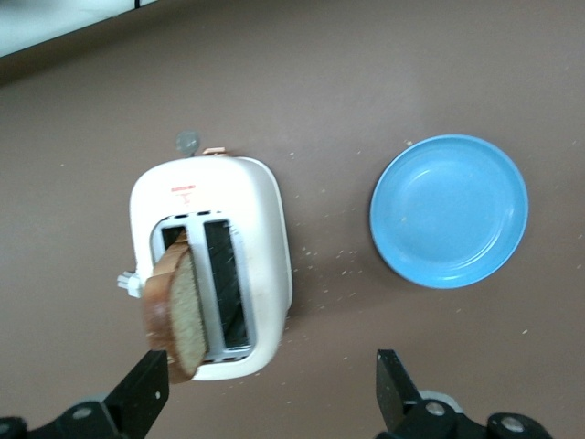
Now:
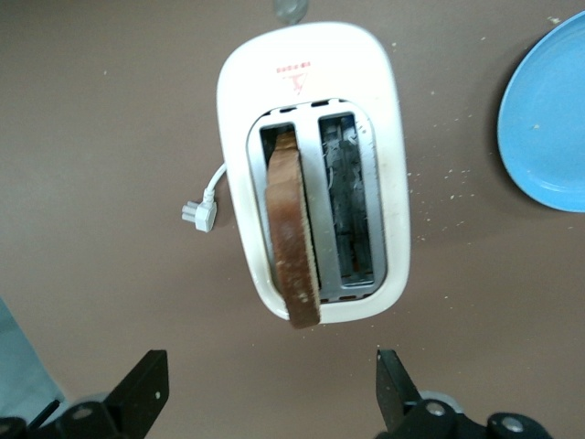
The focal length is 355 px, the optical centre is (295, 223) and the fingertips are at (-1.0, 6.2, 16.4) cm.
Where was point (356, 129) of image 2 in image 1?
[229, 231]
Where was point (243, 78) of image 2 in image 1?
[148, 193]
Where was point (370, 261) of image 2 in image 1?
[246, 330]
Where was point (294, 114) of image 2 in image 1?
[186, 219]
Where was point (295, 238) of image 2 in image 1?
[162, 316]
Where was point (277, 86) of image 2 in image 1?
[171, 200]
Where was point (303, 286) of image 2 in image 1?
[169, 351]
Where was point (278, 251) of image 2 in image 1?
[149, 325]
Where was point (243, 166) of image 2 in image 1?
[148, 256]
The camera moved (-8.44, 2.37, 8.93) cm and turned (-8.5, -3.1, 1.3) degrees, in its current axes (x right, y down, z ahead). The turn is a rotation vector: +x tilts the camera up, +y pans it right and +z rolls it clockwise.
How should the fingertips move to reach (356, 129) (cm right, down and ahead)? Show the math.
Same point in image 1: (229, 231)
Lens distortion: small
With the camera's turn undone = (229, 231) rotated by (8.5, 3.1, -1.3) degrees = (248, 180)
Shift in x = 248 - 356 = -108 px
Pixels from centre = 248 - 295 = -47 px
Depth = (focal length · move right - pixels from centre · move ahead) / shift = (355 · (-8.44) - (-47) · 8.93) / (-108) = (-2996.2 - (-419.71)) / (-108) = -2576.49 / (-108) = 23.9 cm
Right of the camera = (x - centre x) · depth / focal length = (356 - 295) · 23.9 / 355 = 4.1 cm
Down from the camera = (y - centre y) · depth / focal length = (129 - 223) · 23.9 / 355 = -6.3 cm
Offset = (right, down, depth) - fingertips = (4.1, -6.3, 23.9) - (-1.0, 6.2, 16.4) = (5.1, -12.5, 7.5) cm
Would closing now pinch that exact spot? no
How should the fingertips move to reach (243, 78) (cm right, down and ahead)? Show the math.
Same point in image 1: (148, 193)
Lens distortion: small
With the camera's turn undone = (148, 193) rotated by (8.5, 3.1, -1.3) degrees = (166, 143)
Shift in x = 166 - 243 = -77 px
Pixels from centre = 166 - 295 = -129 px
Depth = (focal length · move right - pixels from centre · move ahead) / shift = (355 · (-8.44) - (-129) · 8.93) / (-77) = (-2996.2 - (-1151.97)) / (-77) = -1844.23 / (-77) = 24.0 cm
Right of the camera = (x - centre x) · depth / focal length = (243 - 295) · 24.0 / 355 = -3.5 cm
Down from the camera = (y - centre y) · depth / focal length = (78 - 223) · 24.0 / 355 = -9.8 cm
Offset = (right, down, depth) - fingertips = (-3.5, -9.8, 24.0) - (-1.0, 6.2, 16.4) = (-2.5, -16.0, 7.6) cm
Would closing now pinch that exact spot? no
